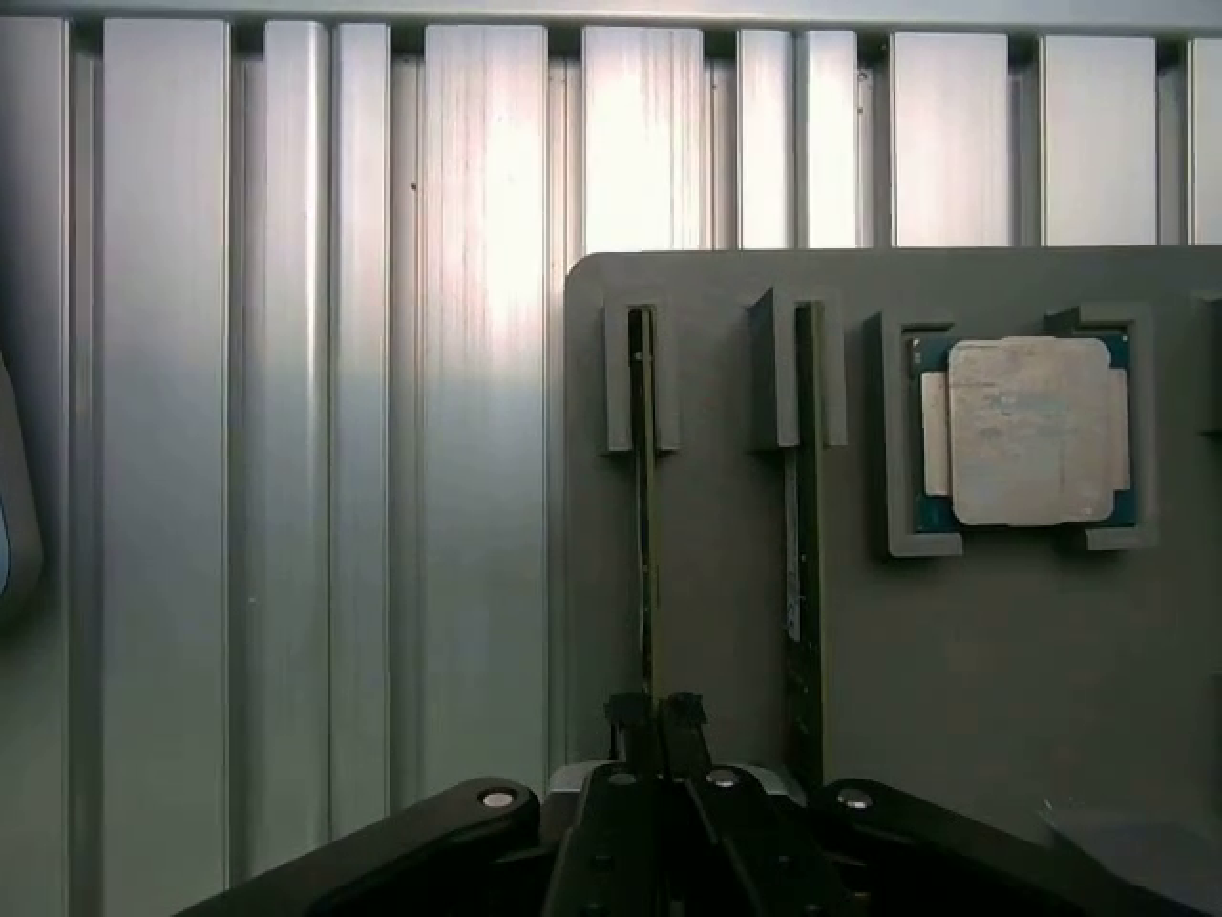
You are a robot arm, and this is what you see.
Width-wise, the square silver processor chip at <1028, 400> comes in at 4 centimetres.
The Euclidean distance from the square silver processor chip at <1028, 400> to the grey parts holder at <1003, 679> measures 7 centimetres.
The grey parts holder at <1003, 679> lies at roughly 18 centimetres from the camera.
